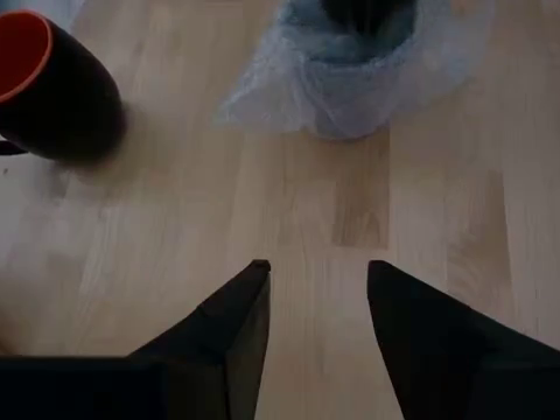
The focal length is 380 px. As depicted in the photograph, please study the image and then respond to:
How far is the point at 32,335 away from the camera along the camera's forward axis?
1.043 ft

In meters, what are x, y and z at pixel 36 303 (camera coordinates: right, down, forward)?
(-0.212, 0.082, 0.328)

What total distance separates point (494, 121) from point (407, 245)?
0.421 feet

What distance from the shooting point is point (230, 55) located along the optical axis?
0.38 meters

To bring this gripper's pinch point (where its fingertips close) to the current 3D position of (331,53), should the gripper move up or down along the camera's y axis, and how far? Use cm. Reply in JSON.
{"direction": "up", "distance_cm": 12.6}

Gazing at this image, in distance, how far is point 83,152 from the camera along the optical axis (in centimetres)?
34.0

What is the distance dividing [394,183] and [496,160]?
0.265ft

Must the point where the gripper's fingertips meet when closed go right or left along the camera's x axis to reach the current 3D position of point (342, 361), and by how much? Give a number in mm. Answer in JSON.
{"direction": "right", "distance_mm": 34}

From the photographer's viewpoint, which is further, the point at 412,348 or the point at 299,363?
the point at 299,363

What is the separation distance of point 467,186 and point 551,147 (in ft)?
0.24

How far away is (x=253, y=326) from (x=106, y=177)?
329 millimetres

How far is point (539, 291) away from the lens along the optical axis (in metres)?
0.26

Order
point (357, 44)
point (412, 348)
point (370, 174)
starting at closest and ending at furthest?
1. point (412, 348)
2. point (357, 44)
3. point (370, 174)

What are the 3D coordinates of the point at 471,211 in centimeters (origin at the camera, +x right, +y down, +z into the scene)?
(14.6, 0.1, 28.6)

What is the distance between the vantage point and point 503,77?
0.32 m

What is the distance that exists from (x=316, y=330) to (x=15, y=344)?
0.840 ft

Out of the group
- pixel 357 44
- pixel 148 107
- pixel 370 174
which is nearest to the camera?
pixel 357 44

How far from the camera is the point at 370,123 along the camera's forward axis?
0.31 metres

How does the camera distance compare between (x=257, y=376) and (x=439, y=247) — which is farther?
(x=439, y=247)

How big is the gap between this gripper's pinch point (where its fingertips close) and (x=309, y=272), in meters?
0.19

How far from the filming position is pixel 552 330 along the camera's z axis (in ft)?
0.82

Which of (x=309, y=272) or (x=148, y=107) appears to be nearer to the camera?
(x=309, y=272)

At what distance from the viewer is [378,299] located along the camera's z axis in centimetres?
9.7

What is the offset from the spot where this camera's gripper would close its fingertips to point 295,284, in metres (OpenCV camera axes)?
(0.001, 0.037, 0.183)

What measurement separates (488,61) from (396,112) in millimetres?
93

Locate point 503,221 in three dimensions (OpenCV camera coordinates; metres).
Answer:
(0.167, 0.008, 0.279)

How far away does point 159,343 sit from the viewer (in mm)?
62
